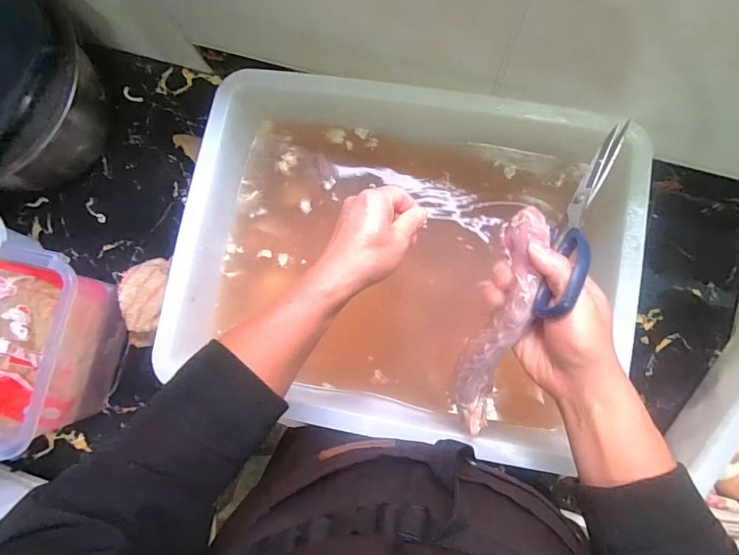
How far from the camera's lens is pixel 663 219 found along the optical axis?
23.03 inches

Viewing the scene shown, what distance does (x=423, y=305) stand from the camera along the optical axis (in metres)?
0.527

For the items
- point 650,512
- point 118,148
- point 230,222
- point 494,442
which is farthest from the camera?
point 118,148

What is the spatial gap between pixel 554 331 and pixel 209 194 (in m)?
0.396

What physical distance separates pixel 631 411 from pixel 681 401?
1.050 feet

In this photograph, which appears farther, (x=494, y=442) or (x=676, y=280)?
(x=676, y=280)

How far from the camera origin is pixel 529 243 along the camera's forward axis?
0.332 metres

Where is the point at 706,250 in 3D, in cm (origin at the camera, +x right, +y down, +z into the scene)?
(46.2, -3.7, 57.2)

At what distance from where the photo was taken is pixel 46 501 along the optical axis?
240 mm

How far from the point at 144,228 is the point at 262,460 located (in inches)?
17.79

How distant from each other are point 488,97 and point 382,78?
14.6cm

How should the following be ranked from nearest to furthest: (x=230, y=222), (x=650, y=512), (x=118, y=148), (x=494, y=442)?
(x=650, y=512) → (x=494, y=442) → (x=230, y=222) → (x=118, y=148)

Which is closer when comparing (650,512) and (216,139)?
(650,512)

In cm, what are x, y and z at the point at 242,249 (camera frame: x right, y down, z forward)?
(-16.4, -3.7, 55.5)

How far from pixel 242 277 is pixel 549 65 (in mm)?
424

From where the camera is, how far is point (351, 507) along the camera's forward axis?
294 millimetres

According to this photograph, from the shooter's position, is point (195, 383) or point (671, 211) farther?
point (671, 211)

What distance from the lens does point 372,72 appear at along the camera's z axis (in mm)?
557

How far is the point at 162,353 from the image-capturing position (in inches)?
18.97

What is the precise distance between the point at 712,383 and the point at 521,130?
39.6 cm

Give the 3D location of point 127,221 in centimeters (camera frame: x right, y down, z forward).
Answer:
(-36.0, -8.3, 64.4)

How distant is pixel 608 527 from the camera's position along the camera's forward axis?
0.959 ft

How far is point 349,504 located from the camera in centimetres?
29.7
